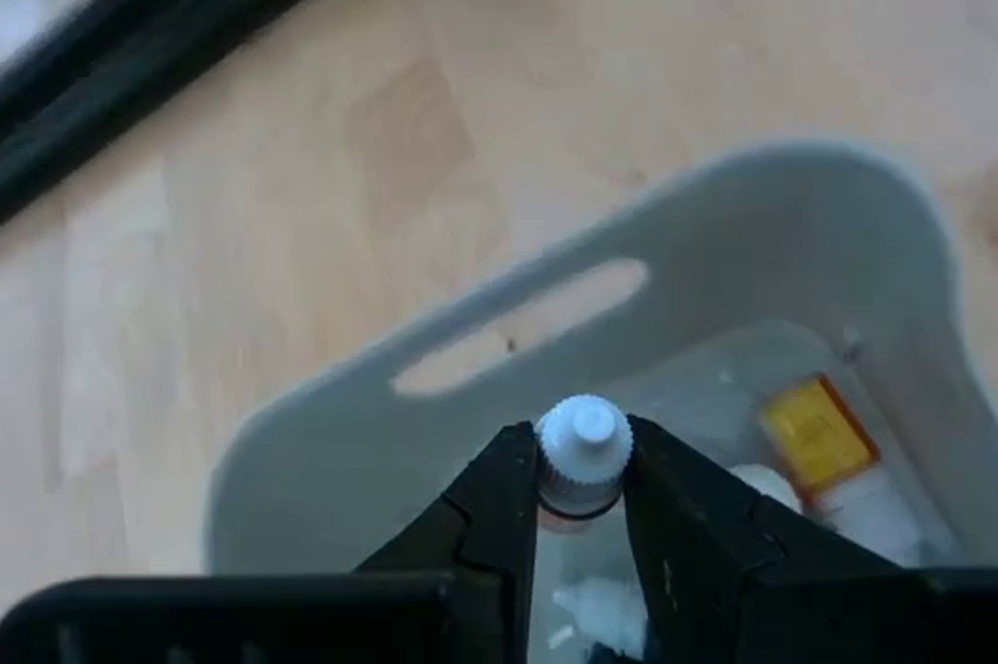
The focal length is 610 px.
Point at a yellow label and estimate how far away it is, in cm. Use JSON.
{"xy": [827, 450], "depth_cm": 12.9}
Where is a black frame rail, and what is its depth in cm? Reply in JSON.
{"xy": [145, 36], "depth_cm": 26.8}
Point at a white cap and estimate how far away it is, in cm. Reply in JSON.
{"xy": [601, 600], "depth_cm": 14.8}
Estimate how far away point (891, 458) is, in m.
0.134
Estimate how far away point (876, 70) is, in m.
0.160
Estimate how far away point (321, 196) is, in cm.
23.0
